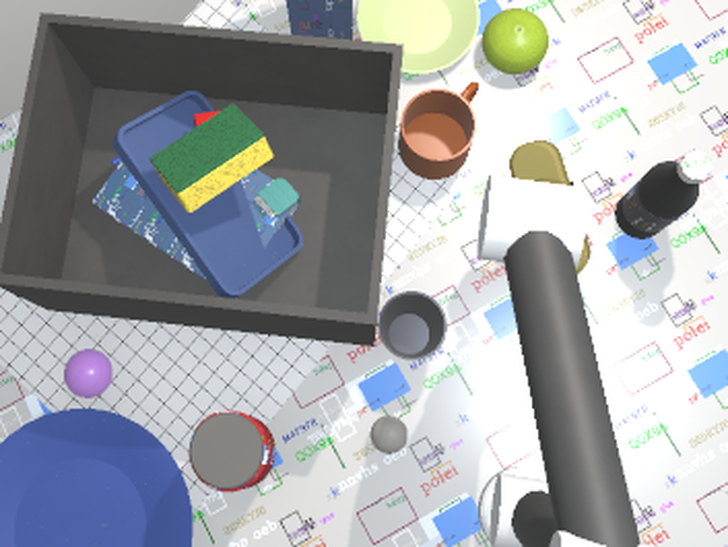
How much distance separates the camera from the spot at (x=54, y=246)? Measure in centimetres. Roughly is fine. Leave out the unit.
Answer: 127
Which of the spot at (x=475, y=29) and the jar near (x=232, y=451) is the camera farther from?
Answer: spot at (x=475, y=29)
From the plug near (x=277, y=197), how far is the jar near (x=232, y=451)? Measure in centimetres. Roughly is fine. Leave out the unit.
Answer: 31
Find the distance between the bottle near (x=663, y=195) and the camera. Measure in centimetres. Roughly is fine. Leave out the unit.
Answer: 118
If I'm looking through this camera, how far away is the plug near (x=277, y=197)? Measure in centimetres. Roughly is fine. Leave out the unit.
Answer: 129
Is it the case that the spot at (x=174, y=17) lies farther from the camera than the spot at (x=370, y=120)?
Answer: yes
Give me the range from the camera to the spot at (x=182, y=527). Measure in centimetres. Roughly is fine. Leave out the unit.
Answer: 126
